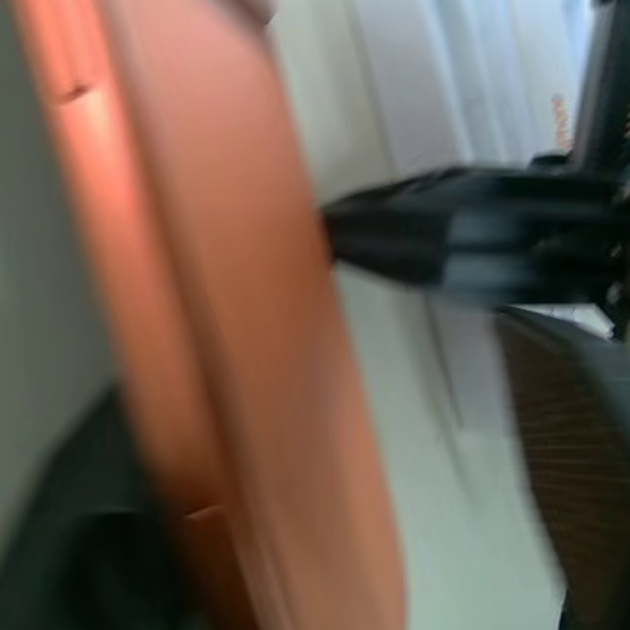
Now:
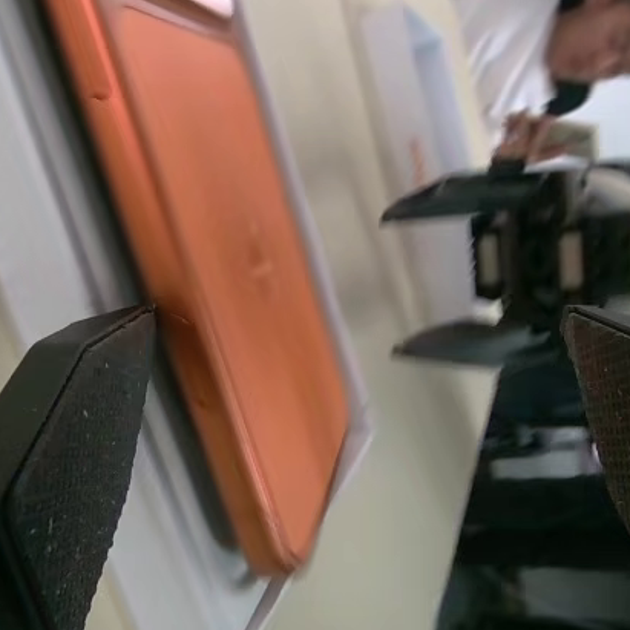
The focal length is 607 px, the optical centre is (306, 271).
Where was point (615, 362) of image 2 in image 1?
on the gripper
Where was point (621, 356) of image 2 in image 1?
on the gripper
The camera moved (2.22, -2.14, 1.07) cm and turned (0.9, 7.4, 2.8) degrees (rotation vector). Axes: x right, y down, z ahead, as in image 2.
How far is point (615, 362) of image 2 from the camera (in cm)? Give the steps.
Match in image 1: it moves with the camera, so can't triangulate
Estimated depth ≈ 8.7 cm
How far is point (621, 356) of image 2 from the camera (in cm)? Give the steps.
Match in image 1: it moves with the camera, so can't triangulate
Estimated depth ≈ 8.5 cm
